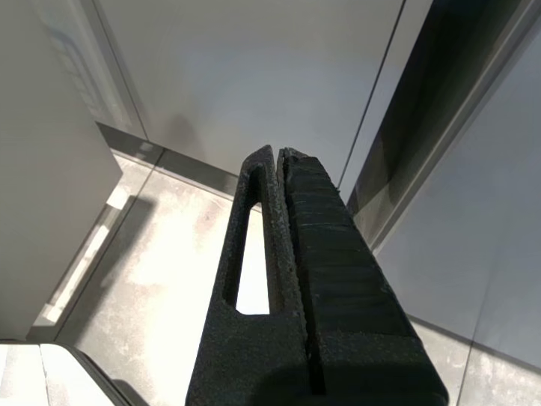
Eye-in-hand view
What's the z-distance of the spot at pixel (102, 334) from the camera, in centimetres? Return JSON. Answer: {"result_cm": 74.1}
Between the spot at pixel (126, 15) and the spot at pixel (524, 223), which is at greater depth? Return JSON. Answer: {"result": "spot at pixel (126, 15)"}
Order the spot at pixel (126, 382) and the spot at pixel (533, 85) by distance to the camera: which is closest? Return JSON. Answer: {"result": "spot at pixel (533, 85)"}
